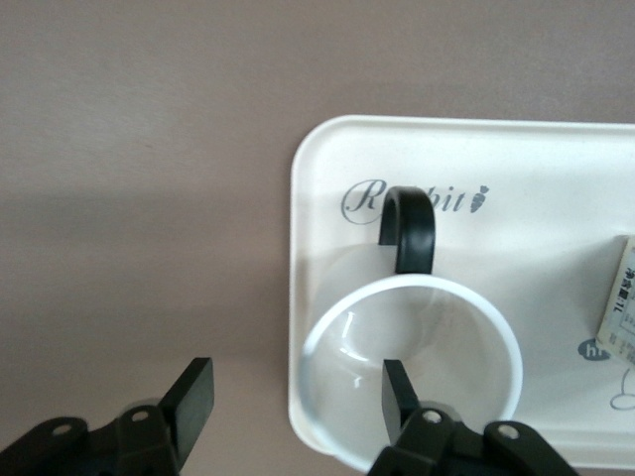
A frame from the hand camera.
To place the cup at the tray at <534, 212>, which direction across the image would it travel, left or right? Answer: right
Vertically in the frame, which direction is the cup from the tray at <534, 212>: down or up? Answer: down
